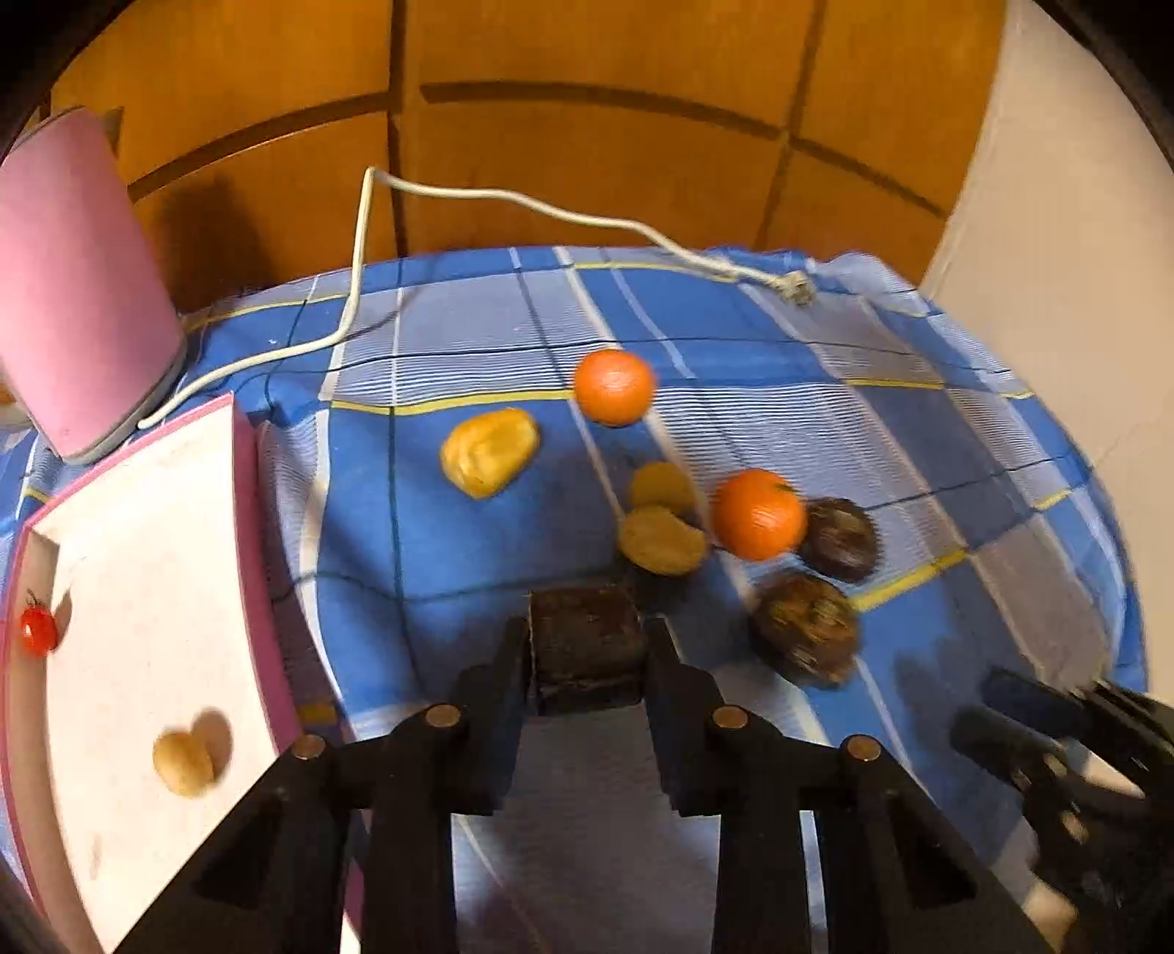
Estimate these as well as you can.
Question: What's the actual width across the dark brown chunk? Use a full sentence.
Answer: Side to side, the width of the dark brown chunk is about 1 in.

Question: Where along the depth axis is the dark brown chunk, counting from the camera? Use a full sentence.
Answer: As far as I can tell, the dark brown chunk is 4 in from the camera.

